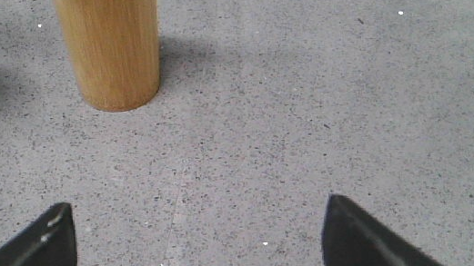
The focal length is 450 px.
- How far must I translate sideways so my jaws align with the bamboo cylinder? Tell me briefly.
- Approximately 72 millimeters to the left.
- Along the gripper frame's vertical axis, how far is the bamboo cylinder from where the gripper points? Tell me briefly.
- 20 millimeters up in the wrist view.
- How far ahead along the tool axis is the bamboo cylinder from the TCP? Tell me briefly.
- Still 237 millimeters.
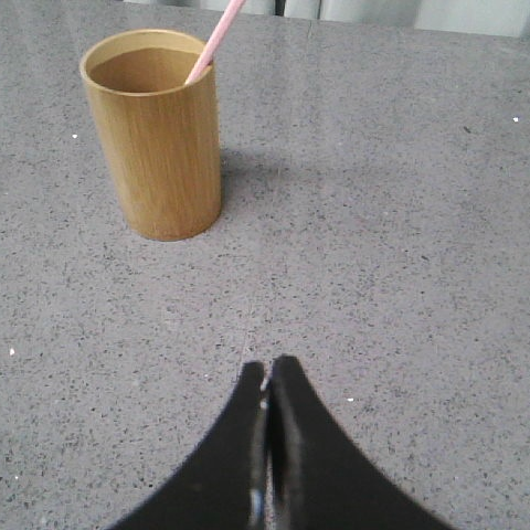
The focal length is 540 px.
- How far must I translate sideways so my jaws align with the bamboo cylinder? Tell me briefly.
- Approximately 73 millimeters to the left.
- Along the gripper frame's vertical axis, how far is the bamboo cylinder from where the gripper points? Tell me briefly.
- 29 millimeters up in the wrist view.
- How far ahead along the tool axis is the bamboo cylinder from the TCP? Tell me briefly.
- Still 239 millimeters.
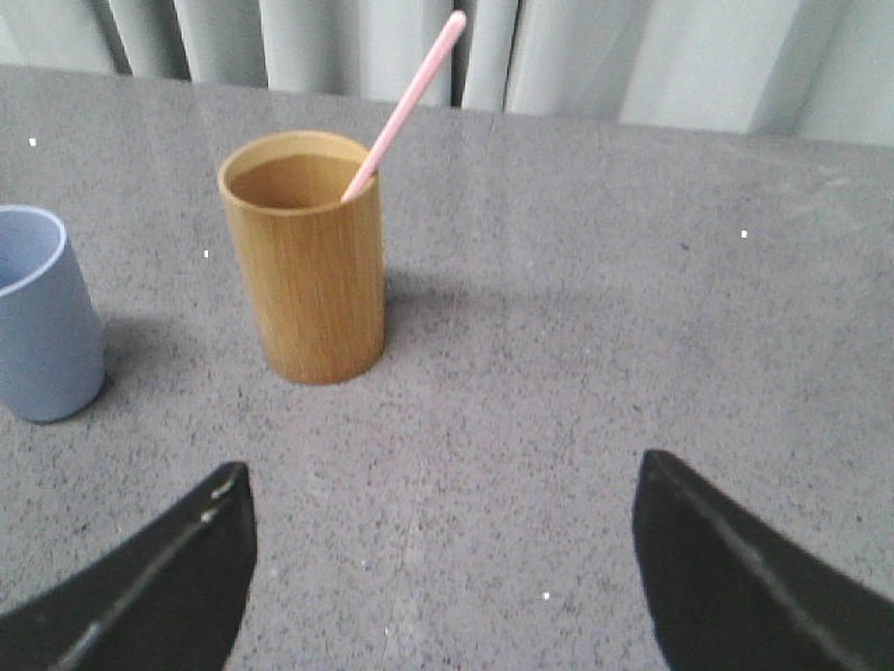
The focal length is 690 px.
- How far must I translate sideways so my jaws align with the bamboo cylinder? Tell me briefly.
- Approximately 72 millimeters to the left.
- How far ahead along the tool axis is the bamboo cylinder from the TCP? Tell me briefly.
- Still 239 millimeters.
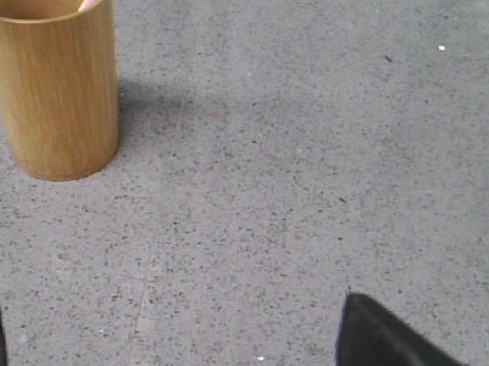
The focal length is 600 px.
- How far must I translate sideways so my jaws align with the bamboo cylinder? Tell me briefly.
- Approximately 73 millimeters to the left.
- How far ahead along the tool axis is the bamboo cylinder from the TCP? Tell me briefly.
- Still 238 millimeters.
